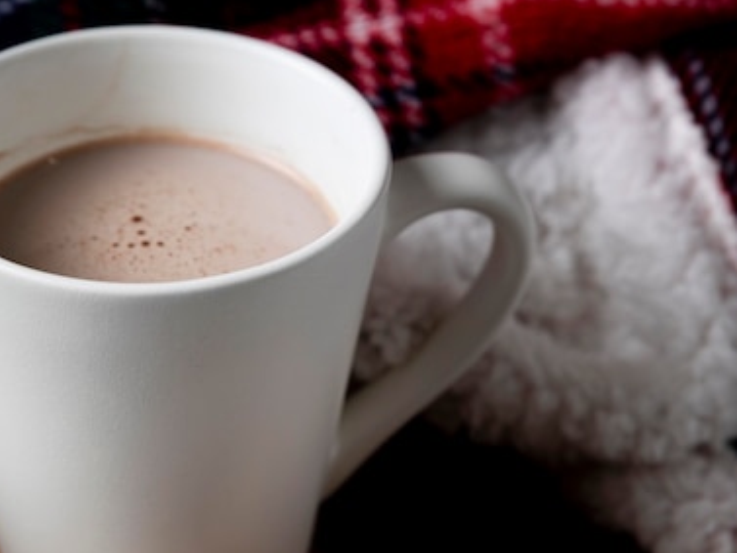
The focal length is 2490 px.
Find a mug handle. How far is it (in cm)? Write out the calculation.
Pixel: (464, 321)
Endpoints: (331, 493), (491, 165)
Size in pixels = √((491 - 331)² + (493 - 165)²) = 365 px
True size ≈ 6.4 cm
Distance = focal length × true size / size in pixels = 2490 × 6.4 / 365 = 43.7 cm
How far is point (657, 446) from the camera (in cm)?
45.4
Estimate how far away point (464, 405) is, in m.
0.458
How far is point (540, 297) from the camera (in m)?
0.455
